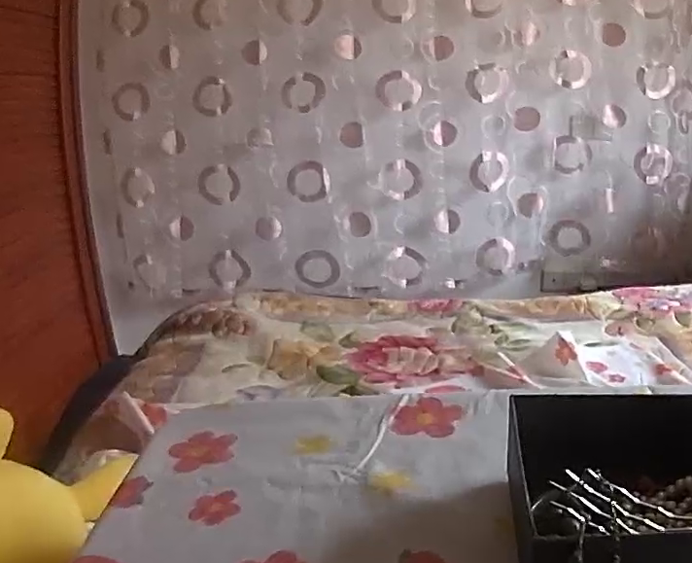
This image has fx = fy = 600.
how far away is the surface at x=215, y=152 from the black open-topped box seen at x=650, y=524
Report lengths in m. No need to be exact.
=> Approximately 2.1 m.
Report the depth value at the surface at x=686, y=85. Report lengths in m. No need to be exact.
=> It's about 1.9 m away.
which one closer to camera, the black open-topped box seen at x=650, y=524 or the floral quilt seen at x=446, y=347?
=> It's the black open-topped box.
